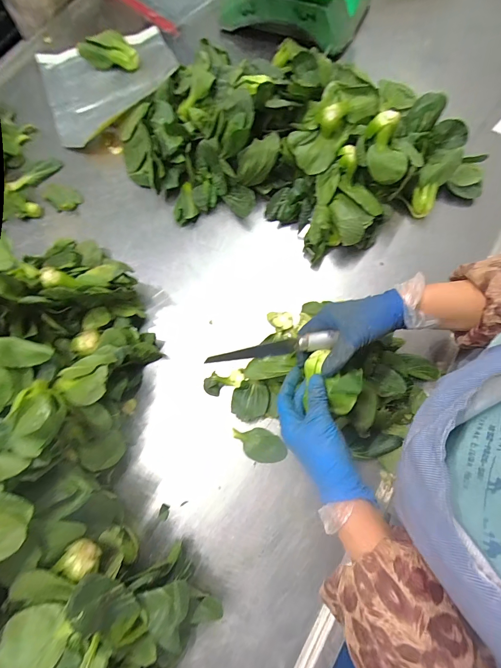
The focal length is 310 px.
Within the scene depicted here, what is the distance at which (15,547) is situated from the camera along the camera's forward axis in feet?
0.881

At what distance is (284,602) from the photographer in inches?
15.12

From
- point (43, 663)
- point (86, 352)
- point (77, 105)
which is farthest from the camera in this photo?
point (77, 105)

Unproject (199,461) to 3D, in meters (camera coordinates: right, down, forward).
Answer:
(-0.072, 0.182, 0.442)

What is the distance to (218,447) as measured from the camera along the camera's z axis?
446 millimetres

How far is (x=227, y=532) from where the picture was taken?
40.7 cm

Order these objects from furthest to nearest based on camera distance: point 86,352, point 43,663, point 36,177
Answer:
1. point 36,177
2. point 86,352
3. point 43,663

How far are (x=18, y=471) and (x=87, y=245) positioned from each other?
36.2 centimetres

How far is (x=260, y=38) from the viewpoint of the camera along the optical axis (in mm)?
683

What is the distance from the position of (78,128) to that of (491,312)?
759 millimetres

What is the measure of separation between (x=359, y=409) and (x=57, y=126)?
758mm

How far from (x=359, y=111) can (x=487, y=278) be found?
33.3cm

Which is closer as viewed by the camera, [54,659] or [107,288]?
[54,659]

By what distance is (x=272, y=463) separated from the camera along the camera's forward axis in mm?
430

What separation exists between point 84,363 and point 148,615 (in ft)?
0.944

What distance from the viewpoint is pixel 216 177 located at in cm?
52.9

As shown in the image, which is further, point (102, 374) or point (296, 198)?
point (296, 198)

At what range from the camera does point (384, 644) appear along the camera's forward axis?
228 millimetres

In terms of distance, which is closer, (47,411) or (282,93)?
(47,411)

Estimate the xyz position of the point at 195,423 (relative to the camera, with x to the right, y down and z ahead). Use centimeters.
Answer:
(-8.2, 13.3, 46.2)

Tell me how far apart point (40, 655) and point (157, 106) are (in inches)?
29.13

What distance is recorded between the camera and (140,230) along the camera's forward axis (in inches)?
21.84

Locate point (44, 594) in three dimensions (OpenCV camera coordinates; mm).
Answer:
(-200, 253, 302)
